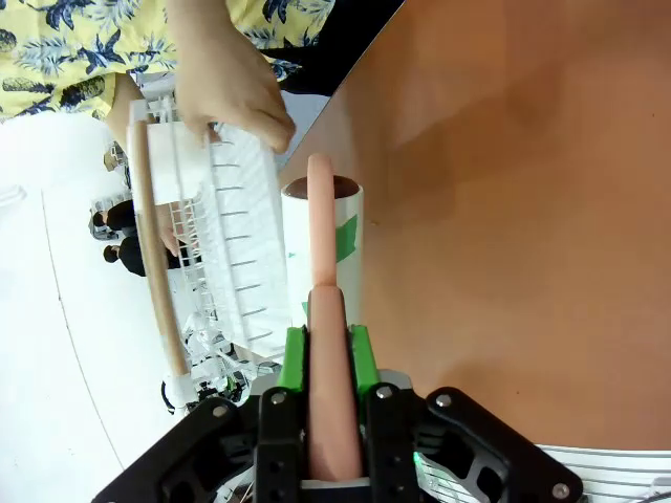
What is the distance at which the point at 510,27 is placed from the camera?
302 millimetres

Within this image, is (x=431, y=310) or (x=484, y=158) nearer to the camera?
(x=484, y=158)

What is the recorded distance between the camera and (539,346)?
386 mm

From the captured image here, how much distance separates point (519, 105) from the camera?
0.33 metres

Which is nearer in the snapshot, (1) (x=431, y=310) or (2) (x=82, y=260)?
(1) (x=431, y=310)

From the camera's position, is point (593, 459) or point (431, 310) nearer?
point (593, 459)

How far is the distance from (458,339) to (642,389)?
266 mm

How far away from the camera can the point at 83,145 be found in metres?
4.09

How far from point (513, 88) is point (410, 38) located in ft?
0.53

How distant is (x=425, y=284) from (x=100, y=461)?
5061mm

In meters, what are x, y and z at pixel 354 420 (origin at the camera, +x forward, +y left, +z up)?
(0.108, -0.006, -0.049)

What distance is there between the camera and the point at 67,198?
406.5 centimetres

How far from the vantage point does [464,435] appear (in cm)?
9.1

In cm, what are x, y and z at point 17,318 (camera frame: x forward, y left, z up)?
(348.9, 396.9, -74.3)

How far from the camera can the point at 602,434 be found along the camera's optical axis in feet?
1.05

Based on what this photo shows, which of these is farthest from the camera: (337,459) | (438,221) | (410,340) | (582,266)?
(410,340)

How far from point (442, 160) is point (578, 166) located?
177mm

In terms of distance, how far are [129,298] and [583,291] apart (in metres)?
4.97

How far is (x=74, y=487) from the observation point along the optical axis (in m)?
3.36

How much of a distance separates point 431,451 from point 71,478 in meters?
5.43

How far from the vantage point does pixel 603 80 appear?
244 millimetres

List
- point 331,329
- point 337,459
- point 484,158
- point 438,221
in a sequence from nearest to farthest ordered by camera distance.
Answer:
point 337,459, point 331,329, point 484,158, point 438,221

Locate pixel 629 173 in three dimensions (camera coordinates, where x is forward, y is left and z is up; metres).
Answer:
(0.252, -0.252, 0.073)
